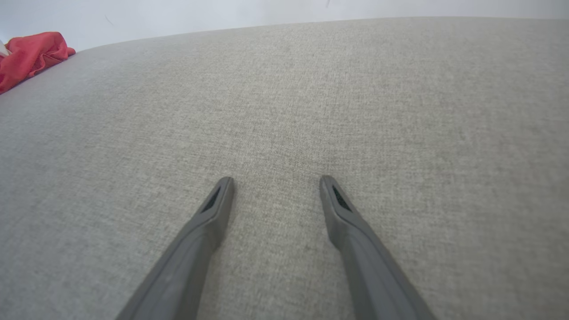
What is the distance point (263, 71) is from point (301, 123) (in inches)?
2.95

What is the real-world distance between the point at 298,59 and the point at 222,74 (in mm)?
66

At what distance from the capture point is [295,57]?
18.7 centimetres

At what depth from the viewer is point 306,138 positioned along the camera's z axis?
0.12m

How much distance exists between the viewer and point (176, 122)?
0.499ft

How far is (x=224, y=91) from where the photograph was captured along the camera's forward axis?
0.547ft

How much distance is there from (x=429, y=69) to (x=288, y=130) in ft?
0.37

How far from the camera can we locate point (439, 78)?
0.14m

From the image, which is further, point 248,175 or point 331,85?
point 331,85

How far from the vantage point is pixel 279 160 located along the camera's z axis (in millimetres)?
119

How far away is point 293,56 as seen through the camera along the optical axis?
0.19 metres

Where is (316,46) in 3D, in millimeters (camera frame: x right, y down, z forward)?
(28, -117, 193)

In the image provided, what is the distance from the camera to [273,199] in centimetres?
10.5

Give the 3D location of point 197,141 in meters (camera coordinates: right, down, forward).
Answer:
(-0.055, -0.022, 0.136)

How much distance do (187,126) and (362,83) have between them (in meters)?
0.12

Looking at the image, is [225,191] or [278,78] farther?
[278,78]

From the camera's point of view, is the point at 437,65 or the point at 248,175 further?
the point at 437,65
